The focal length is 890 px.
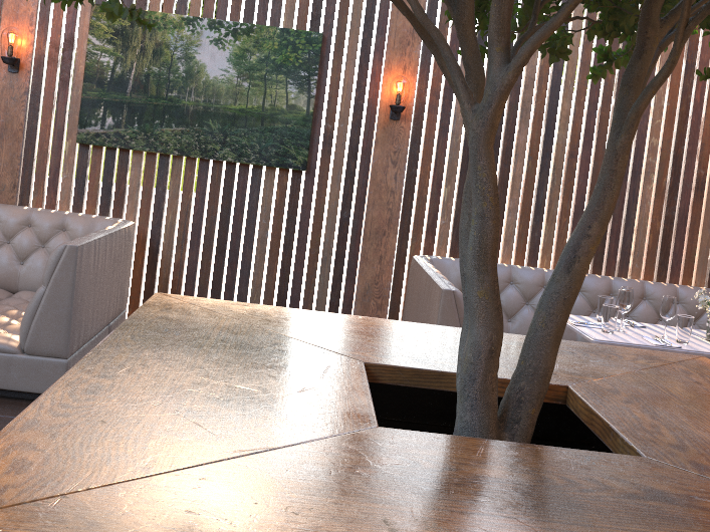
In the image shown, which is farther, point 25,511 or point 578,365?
point 578,365

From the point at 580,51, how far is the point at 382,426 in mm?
4492

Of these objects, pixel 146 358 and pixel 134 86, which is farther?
pixel 134 86

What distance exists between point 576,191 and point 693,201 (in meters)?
0.86

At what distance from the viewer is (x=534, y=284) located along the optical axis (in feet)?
20.8

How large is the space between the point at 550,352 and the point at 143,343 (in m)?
0.94

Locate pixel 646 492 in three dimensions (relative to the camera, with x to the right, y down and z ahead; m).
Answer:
(0.49, 0.38, 1.55)

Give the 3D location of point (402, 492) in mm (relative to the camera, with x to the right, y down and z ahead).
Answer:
(72, 347, 1407)

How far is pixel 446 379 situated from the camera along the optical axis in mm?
2250

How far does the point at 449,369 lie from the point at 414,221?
4245 millimetres

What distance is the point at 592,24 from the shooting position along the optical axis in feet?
8.45

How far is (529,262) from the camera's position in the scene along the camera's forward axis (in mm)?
6548

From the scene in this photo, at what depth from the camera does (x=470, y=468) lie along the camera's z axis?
1.56 metres

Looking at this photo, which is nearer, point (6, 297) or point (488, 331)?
point (488, 331)

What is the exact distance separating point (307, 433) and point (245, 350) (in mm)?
597

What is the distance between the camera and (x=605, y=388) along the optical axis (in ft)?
7.49

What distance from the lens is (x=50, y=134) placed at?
6.28 meters

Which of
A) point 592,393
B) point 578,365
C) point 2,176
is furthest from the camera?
point 2,176

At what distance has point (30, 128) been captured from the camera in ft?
20.5

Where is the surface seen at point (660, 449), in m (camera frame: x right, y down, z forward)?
(0.61, 0.36, 1.82)

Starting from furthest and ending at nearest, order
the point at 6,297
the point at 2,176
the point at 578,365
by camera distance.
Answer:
the point at 2,176, the point at 6,297, the point at 578,365

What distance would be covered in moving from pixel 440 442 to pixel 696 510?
1.45 feet

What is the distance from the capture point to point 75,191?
249 inches
